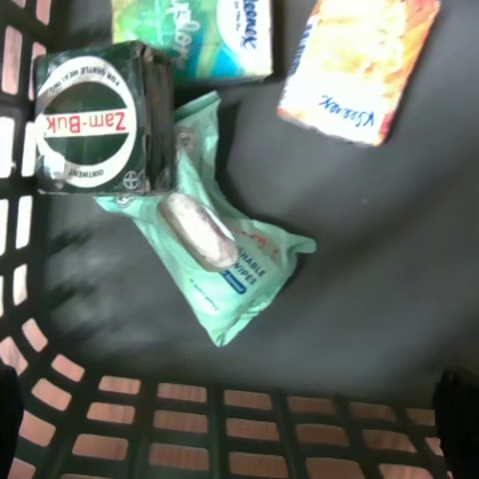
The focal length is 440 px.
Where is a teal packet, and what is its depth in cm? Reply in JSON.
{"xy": [211, 32], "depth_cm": 19.8}
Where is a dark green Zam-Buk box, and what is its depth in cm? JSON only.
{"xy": [104, 86], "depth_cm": 18.2}
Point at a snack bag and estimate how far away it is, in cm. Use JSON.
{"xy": [364, 34], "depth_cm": 20.1}
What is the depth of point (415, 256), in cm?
25.4
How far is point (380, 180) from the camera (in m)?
0.245
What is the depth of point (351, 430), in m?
0.230
